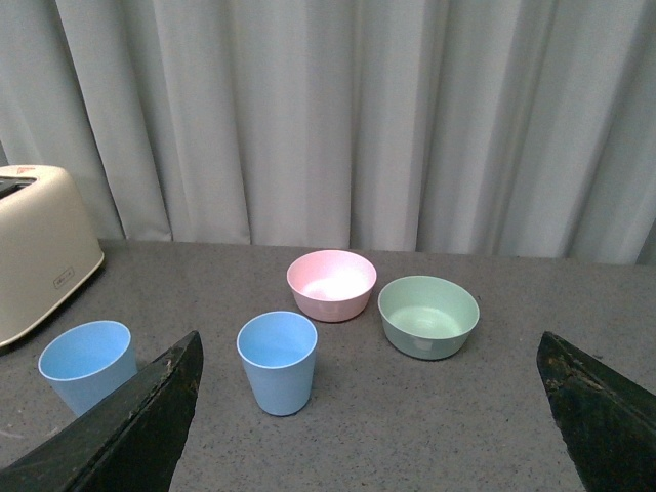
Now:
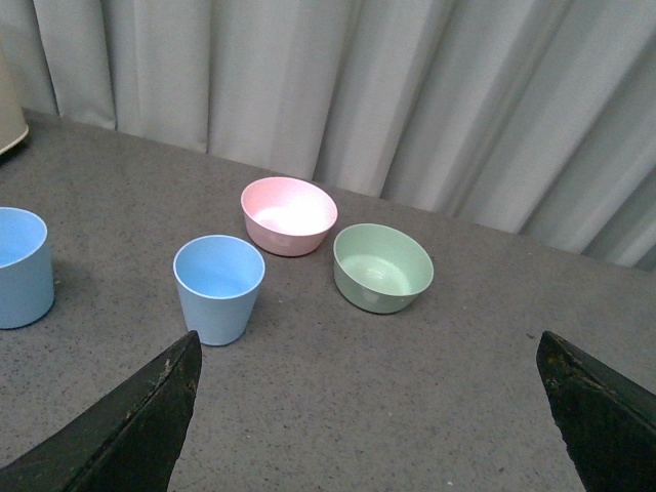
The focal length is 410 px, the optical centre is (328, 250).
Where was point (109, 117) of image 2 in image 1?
[165, 231]
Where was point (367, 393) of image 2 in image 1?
[437, 439]
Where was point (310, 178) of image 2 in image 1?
[346, 247]
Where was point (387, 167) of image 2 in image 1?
[416, 221]
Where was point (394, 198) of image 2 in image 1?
[429, 248]
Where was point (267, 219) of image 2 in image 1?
[313, 291]
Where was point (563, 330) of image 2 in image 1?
[632, 344]
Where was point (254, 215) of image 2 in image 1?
[301, 290]
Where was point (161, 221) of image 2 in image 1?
[221, 311]
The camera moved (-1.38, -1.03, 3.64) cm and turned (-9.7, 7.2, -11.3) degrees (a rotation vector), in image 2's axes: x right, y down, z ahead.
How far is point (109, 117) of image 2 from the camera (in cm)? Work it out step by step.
Same point in image 1: (165, 231)
Lens distortion: small
Corrected for the turn = (165, 231) rotated by (9.7, -7.2, 11.3) degrees = (111, 117)
Disparity in x = 111 − 109 = 2 px, too small to triangulate
Estimated depth ≈ 62.7 cm
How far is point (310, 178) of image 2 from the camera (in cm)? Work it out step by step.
Same point in image 1: (346, 247)
Lens distortion: small
Corrected for the turn = (346, 247) rotated by (9.7, -7.2, 11.3) degrees = (302, 176)
Disparity in x = 302 − 310 = -8 px, too small to triangulate
Estimated depth ≈ 67.2 cm
